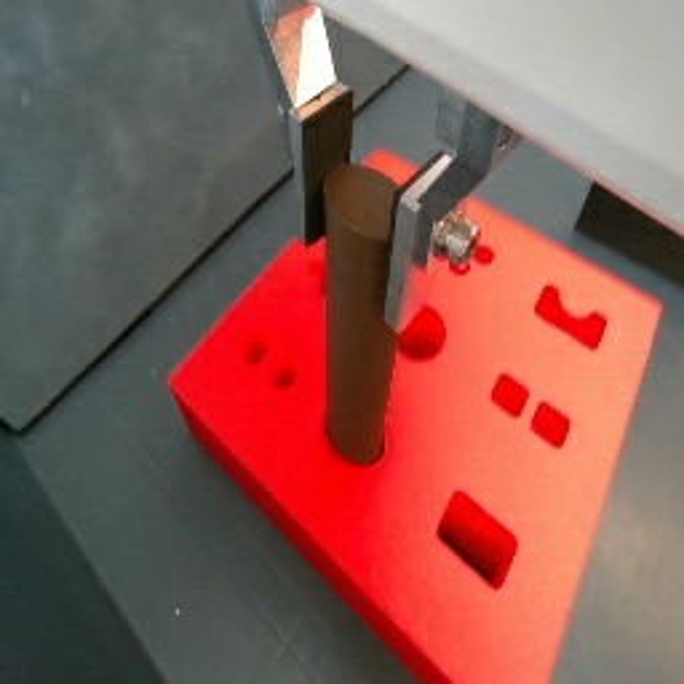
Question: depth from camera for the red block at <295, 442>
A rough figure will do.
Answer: Roughly 24 cm.

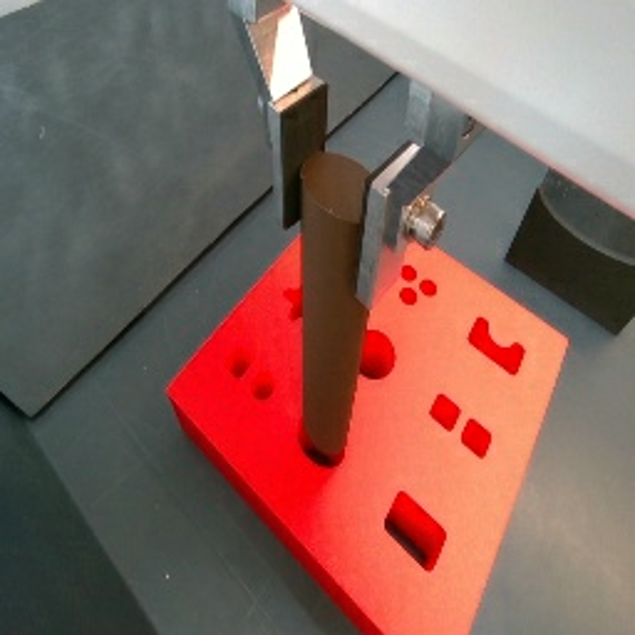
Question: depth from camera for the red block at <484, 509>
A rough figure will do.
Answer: Roughly 25 cm.

